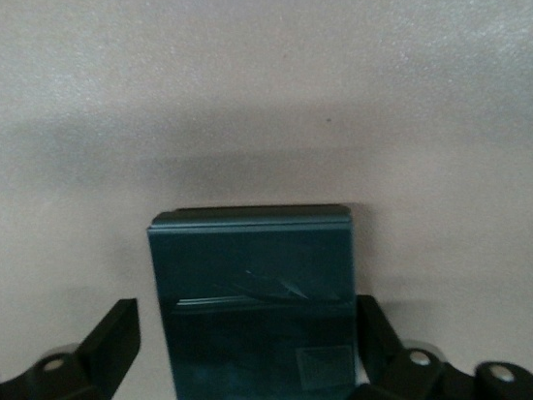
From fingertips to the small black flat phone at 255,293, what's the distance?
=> 1.6 inches
